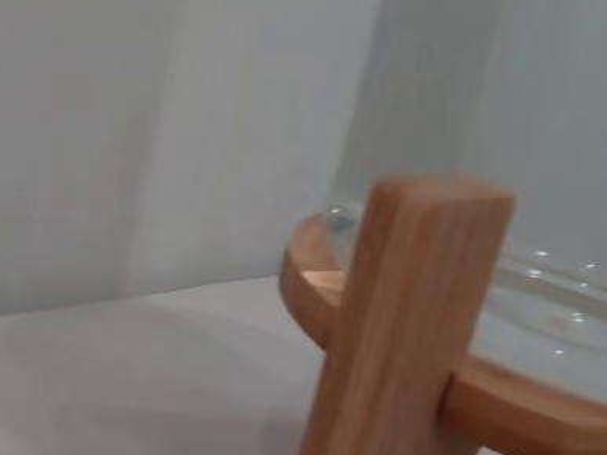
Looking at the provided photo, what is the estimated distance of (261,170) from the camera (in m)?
0.486

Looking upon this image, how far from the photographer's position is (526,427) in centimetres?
18.6

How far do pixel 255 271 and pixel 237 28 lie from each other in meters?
0.137

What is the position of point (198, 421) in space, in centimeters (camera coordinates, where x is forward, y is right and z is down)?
(35.3, -3.9, 7.3)

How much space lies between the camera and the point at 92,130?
1.325 feet

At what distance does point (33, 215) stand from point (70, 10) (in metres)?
0.085

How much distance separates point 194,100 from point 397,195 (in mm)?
280

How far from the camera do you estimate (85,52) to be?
0.386 meters

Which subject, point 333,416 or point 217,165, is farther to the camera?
point 217,165

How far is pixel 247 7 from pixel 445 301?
0.929 feet

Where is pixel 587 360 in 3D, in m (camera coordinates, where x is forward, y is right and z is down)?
(0.211, 0.064, 0.030)

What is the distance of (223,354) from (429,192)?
0.838 ft

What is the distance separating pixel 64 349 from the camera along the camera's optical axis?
0.380 m

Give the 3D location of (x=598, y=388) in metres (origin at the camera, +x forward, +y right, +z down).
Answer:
(0.201, 0.063, 0.035)

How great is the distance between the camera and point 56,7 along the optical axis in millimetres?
370

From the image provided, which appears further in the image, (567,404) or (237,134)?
(237,134)

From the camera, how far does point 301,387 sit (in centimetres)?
40.2

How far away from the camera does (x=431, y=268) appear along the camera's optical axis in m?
0.175

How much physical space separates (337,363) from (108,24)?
24.9 cm

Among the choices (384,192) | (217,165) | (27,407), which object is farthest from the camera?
(217,165)

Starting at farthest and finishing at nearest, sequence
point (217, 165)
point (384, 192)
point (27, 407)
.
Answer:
point (217, 165), point (27, 407), point (384, 192)

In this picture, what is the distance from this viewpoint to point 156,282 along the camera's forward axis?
0.464 meters

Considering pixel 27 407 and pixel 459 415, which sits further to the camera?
pixel 27 407
